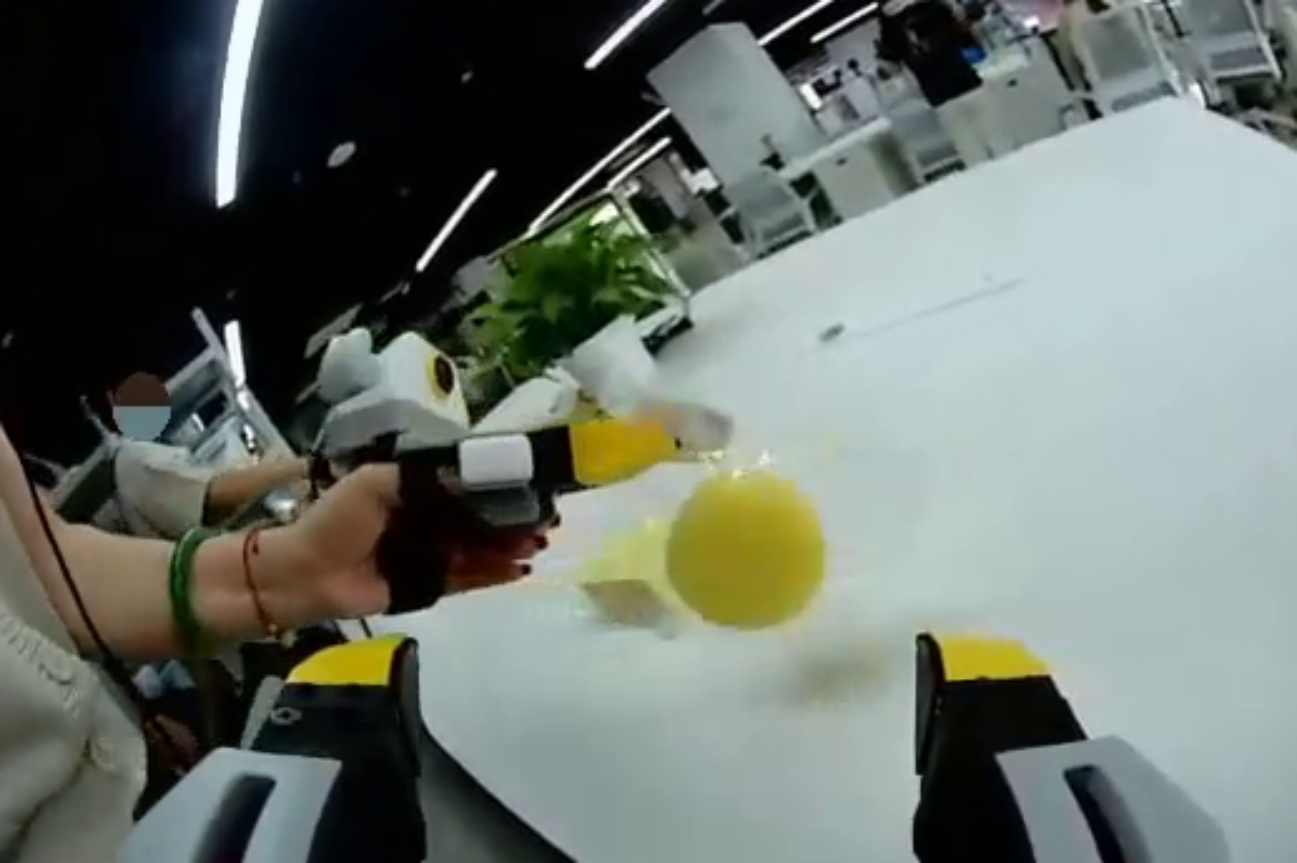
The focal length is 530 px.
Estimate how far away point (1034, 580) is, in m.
0.210
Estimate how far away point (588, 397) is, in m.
0.912
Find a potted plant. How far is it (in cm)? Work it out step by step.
Position in the image: (580, 282)
Endpoints: (557, 361), (605, 224)
Span in the image = √((605 − 557)² + (361 − 224)²) = 145 px
Real span ≈ 26.1 cm
Depth = focal length × real span / span in the image = 530 × 26.1 / 145 = 95.4 cm
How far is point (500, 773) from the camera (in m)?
0.317
